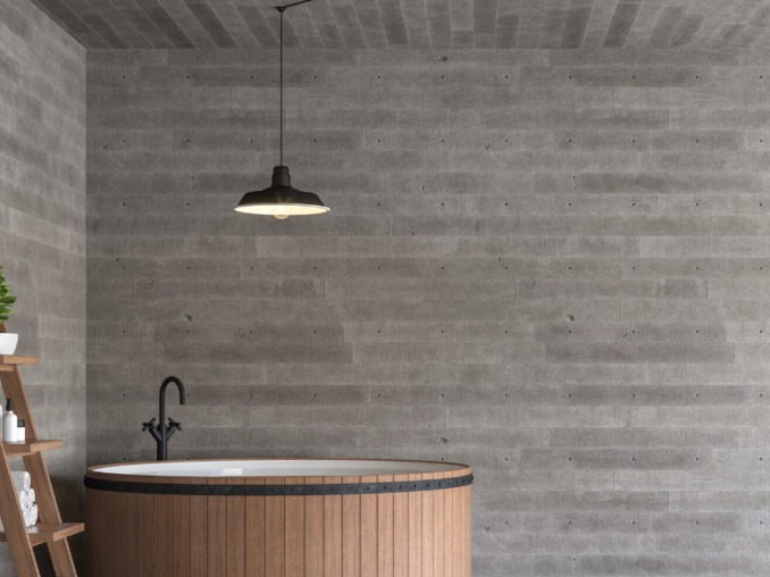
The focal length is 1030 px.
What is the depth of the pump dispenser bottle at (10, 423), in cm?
440.6
